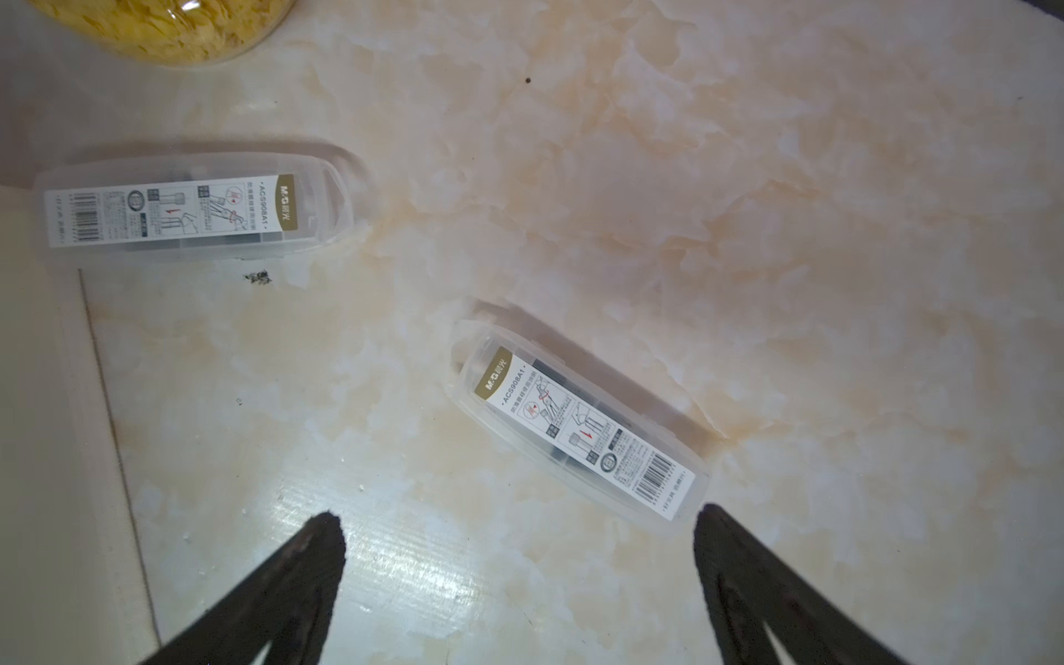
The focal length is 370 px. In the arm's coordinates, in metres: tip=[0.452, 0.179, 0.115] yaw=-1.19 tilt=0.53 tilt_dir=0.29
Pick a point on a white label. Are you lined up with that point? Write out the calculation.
White label: pixel (526, 395)
Going straight down, the gripper lands at: (512, 440)
Gap right in the image ~ 0.006 m
Gap up in the image ~ 0.023 m
Image right, in the arm's axes = (cos(yaw), sin(yaw)) = (cos(-1.19), sin(-1.19)) = (0.372, -0.928)
Image up, in the arm's axes = (-sin(yaw), cos(yaw)) = (0.928, 0.372)
Move = gap right * image right + gap up * image up = 0.006 * (0.372, -0.928) + 0.023 * (0.928, 0.372) = (0.024, 0.003) m
Target = tip + move = (0.452, 0.179) + (0.024, 0.003) = (0.476, 0.182) m
Distance to move = sqrt(0.024**2 + 0.003**2) = 0.024 m
Lined up (within 0.02 m)? 0.024 >= 0.02, so no
